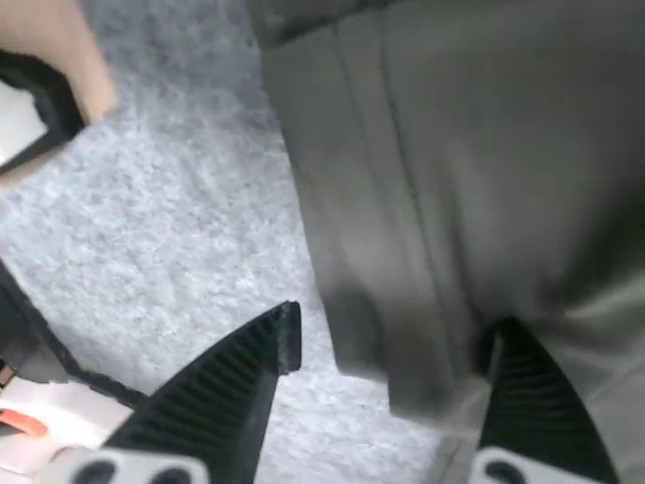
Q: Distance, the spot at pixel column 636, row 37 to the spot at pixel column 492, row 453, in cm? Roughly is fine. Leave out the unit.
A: 7
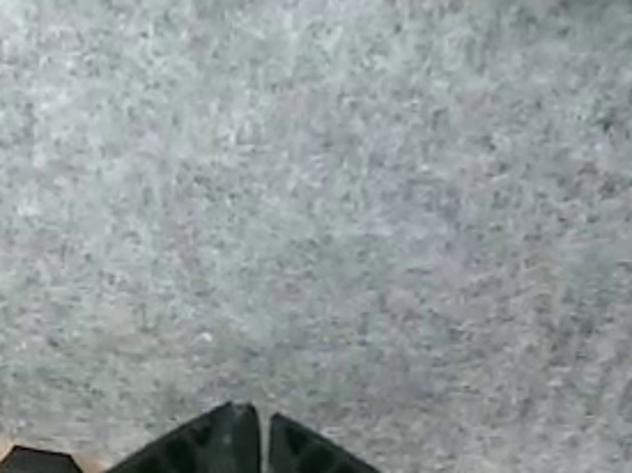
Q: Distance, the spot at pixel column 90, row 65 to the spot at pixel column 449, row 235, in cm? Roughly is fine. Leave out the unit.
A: 7
